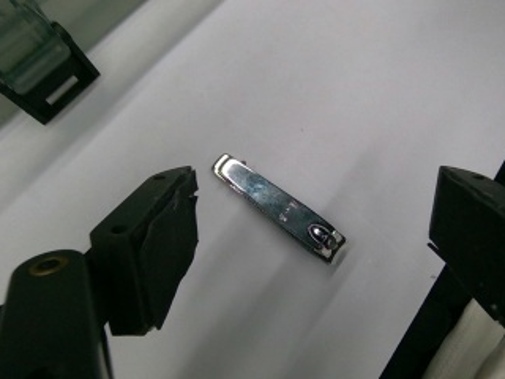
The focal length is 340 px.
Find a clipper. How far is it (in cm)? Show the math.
Location: (278, 207)
Edge pixels: (221, 157), (338, 253)
Span in the image = sqrt((338 - 221)^2 + (253 - 157)^2) = 151 px
Physical span: about 5.7 cm
Depth = focal length * physical span / span in the image = 340 * 5.7 / 151 = 12.8 cm
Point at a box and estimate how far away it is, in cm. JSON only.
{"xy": [33, 67], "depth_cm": 10.3}
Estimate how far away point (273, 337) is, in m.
0.123
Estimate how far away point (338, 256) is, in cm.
13.3
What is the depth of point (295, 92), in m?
0.144
